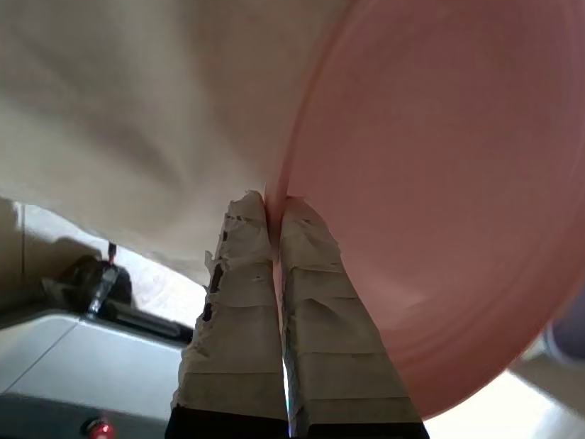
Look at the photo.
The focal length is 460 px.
- What's the length of the vector from the point at [159, 384] to the plate at [460, 191]? Don't use digits.
- Forty centimetres
- What's the length of the vector from the point at [563, 138] to the point at [339, 122]? Don't use digits.
- Twelve centimetres
- What's the length of the vector from the point at [525, 247] to the point at [141, 184]? Don't use digits.
- Eighteen centimetres
- What's the length of the vector from the point at [479, 357] to the point at [115, 341]? Don't use digits.
- Thirty-four centimetres
- Depth ordering question: the point at [159, 384] in front of the plate at [460, 191] relative to the camera? Write 1 for yes and 0 for no.
- 0
